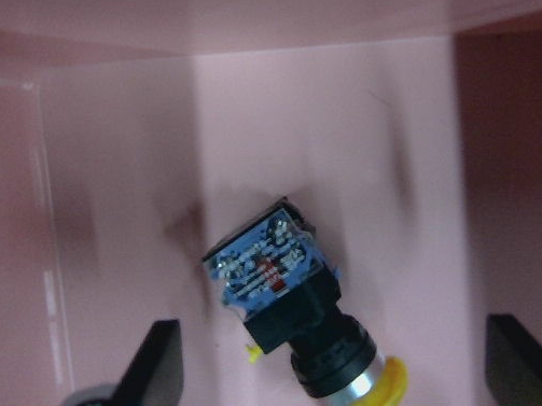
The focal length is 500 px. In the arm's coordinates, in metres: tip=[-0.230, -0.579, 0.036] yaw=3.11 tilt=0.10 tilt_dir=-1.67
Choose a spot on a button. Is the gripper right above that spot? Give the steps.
Button: pixel (276, 271)
Where the gripper would land: (329, 325)
Gap right in the picture ~ -0.018 m
Gap up in the picture ~ 0.018 m
Picture right, in the arm's axes = (cos(yaw), sin(yaw)) = (cos(3.11), sin(3.11)) = (-1.000, 0.032)
Picture up, in the arm's axes = (-sin(yaw), cos(yaw)) = (-0.032, -1.000)
Move = gap right * picture right + gap up * picture up = -0.018 * (-1.000, 0.032) + 0.018 * (-0.032, -1.000) = (0.017, -0.019) m
New position = tip + move = (-0.230, -0.579) + (0.017, -0.019) = (-0.213, -0.598) m
Length of the move = sqrt(0.017**2 + (-0.019)**2) = 0.025 m
Lined up (within 0.02 m)? 0.025 >= 0.02, so no
